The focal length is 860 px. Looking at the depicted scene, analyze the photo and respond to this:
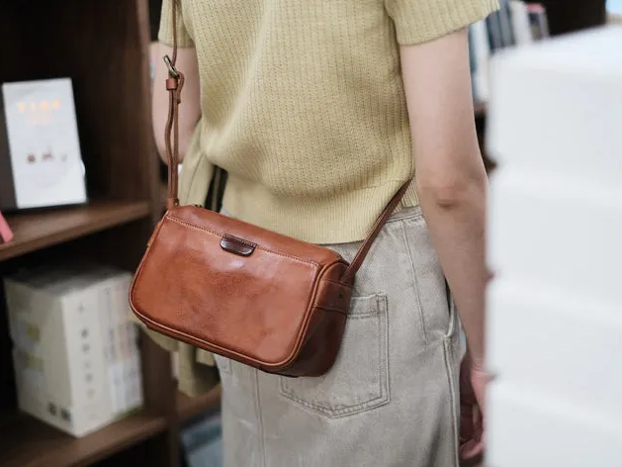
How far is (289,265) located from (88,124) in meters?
0.82

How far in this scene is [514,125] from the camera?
34 cm

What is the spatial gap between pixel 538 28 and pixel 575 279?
2453mm

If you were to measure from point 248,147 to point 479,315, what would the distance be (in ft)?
1.15

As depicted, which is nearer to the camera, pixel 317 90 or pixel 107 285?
pixel 317 90

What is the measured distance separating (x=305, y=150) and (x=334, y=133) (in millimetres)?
46

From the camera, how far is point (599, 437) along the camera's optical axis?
0.35 meters

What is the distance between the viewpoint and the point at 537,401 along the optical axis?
1.19 feet

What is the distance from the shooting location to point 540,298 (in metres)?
0.35

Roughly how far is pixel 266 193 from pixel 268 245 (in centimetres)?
10

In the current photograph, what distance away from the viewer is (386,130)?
1015 millimetres

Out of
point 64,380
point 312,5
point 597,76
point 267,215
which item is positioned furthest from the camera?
point 64,380

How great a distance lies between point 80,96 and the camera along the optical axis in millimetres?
1694

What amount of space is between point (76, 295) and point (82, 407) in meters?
0.23

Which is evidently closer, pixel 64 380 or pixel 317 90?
pixel 317 90

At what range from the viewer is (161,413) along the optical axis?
1.79 meters

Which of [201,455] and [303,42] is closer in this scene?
[303,42]

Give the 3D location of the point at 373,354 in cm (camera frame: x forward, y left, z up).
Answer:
(108, -8, -15)

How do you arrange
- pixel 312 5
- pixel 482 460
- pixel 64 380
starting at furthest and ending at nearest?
pixel 64 380, pixel 482 460, pixel 312 5

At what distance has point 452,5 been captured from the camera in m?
0.87

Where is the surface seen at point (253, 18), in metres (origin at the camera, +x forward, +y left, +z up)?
(1.02, 0.07, 0.25)

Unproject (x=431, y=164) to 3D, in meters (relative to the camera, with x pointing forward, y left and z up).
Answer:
(0.94, -0.13, 0.07)

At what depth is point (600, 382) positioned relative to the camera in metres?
0.35
